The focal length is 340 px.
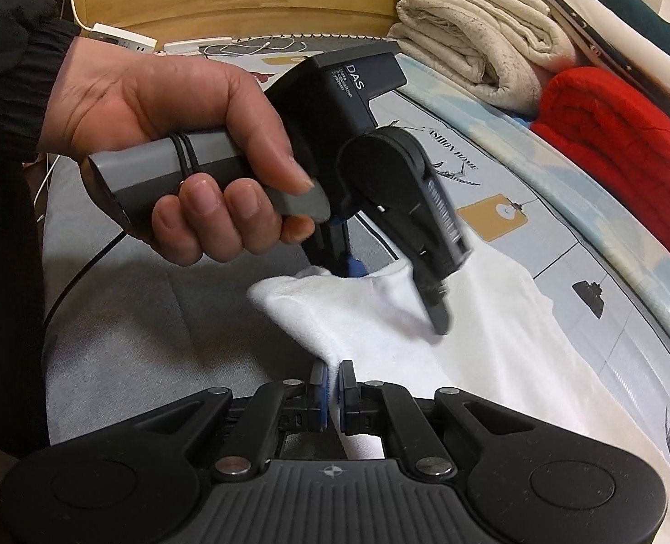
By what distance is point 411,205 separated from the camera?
192 millimetres

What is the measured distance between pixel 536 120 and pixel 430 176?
75.5cm

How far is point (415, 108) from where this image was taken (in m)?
0.63

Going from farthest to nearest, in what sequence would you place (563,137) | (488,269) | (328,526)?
(563,137) → (488,269) → (328,526)

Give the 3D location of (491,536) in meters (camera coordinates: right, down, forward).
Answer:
(0.024, 0.040, 0.036)

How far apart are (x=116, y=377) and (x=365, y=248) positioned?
26.5 centimetres

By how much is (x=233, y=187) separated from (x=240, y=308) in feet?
0.47

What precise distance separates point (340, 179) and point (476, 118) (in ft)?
2.05

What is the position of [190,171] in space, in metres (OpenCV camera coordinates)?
(-0.074, -0.052, 0.158)

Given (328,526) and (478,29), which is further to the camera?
(478,29)

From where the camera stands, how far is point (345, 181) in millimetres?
200

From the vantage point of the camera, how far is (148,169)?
0.15m

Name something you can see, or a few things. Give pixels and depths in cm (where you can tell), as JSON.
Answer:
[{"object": "white garment", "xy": [497, 359]}, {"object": "printed sheet", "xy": [573, 265], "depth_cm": 40.0}]

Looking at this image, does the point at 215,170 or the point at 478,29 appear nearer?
the point at 215,170

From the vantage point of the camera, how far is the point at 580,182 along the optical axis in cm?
57.0

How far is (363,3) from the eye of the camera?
0.86 meters

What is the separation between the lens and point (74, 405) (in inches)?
7.80

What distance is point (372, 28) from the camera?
0.95m
